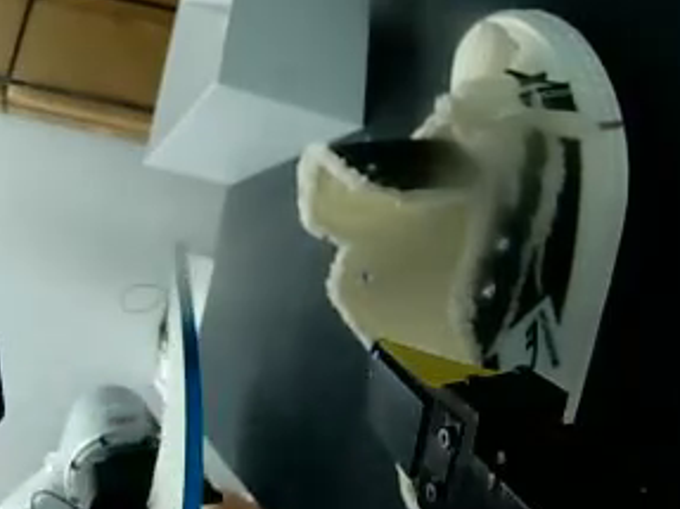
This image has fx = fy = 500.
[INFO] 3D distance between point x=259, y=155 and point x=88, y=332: 111.1 cm
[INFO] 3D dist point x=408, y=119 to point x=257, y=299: 30.2 cm
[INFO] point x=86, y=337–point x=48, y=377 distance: 18.2 cm
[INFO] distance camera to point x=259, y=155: 57.0 cm
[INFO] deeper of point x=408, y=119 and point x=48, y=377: point x=48, y=377
